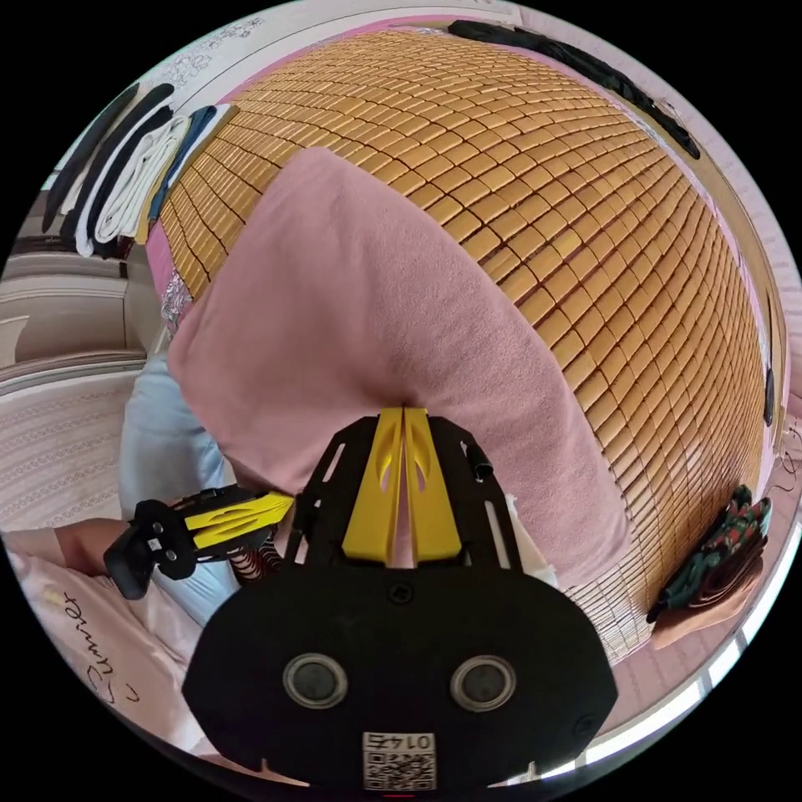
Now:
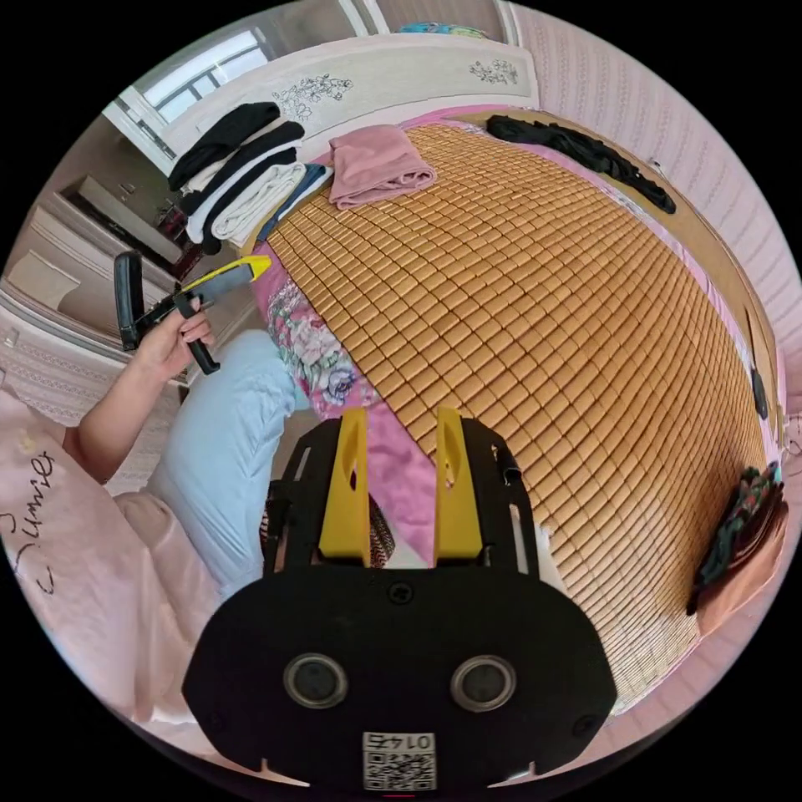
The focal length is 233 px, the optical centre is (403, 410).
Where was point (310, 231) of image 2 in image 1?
[196, 191]
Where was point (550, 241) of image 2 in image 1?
[547, 153]
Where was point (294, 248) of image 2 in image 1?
[180, 220]
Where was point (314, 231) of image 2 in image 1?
[200, 190]
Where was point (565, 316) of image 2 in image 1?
[569, 284]
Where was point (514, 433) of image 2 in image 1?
hidden
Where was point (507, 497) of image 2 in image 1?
on the gripper
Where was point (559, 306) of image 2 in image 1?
[561, 265]
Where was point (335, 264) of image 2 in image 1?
[216, 233]
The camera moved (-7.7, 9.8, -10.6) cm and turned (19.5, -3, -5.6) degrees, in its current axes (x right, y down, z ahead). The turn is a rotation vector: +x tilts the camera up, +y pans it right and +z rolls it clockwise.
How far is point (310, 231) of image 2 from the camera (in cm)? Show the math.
Same point in image 1: (196, 191)
Lens distortion: too large to triangulate
Estimated depth ≈ 40.0 cm
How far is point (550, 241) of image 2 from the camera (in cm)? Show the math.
Same point in image 1: (547, 153)
Lens distortion: too large to triangulate
Estimated depth ≈ 29.2 cm
